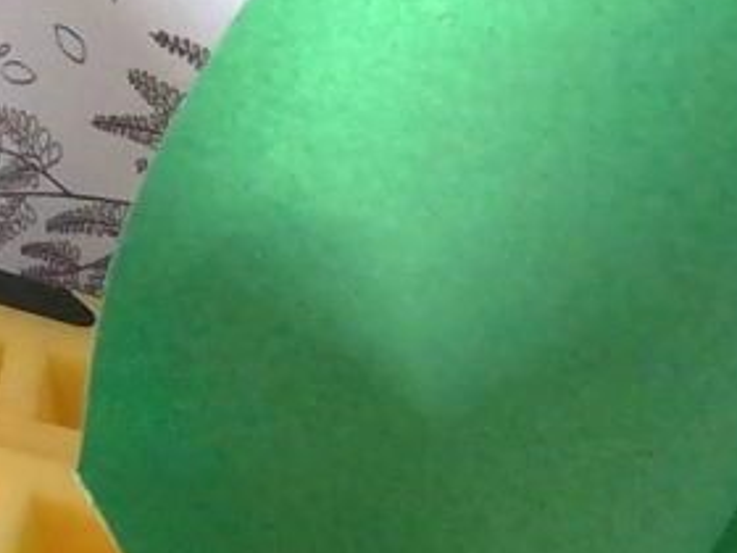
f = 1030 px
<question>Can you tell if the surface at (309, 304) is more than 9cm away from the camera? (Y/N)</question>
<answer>N.</answer>
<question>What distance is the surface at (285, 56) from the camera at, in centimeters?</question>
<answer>Maybe 6.3cm.</answer>
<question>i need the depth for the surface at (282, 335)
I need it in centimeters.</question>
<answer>6.8cm or so.</answer>
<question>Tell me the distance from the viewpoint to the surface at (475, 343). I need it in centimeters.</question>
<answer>Somewhere near 6.8cm.</answer>
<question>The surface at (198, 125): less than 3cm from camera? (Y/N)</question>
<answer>N.</answer>
